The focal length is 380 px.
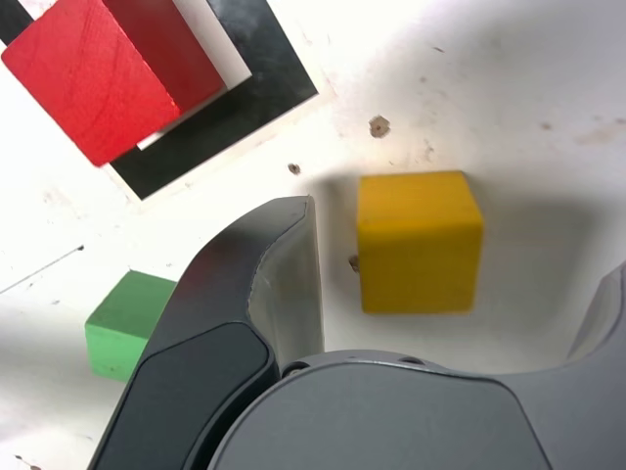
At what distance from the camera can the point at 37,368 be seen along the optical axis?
270mm

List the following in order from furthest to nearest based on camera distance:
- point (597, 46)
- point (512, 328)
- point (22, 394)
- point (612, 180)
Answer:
point (22, 394) > point (512, 328) > point (612, 180) > point (597, 46)

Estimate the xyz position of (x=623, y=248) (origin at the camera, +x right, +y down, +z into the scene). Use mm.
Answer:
(134, 5, 162)

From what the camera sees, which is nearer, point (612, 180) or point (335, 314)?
point (612, 180)

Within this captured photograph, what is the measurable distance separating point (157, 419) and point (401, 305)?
99mm

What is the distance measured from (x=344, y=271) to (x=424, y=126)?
0.077m

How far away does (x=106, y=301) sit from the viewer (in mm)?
185

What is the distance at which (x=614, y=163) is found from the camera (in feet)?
0.470

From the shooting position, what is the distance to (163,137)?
161 millimetres

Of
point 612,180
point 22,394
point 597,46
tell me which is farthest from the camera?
point 22,394

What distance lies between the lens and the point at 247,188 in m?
0.170

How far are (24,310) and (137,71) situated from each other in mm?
204

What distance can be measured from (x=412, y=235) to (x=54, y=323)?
0.764ft

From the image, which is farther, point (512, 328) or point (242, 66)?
point (512, 328)

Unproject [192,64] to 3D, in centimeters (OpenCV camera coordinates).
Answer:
(-4.0, -5.8, 12.9)

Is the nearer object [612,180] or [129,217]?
[612,180]

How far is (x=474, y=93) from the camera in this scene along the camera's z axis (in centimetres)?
13.7

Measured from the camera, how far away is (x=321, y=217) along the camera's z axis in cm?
17.3

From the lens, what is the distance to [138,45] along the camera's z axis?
0.347 feet

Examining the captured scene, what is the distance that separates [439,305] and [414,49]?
0.299ft

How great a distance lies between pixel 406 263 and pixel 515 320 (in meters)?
0.097

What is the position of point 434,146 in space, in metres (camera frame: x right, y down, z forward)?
(0.049, -0.035, 0.149)

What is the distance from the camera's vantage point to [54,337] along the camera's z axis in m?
0.247
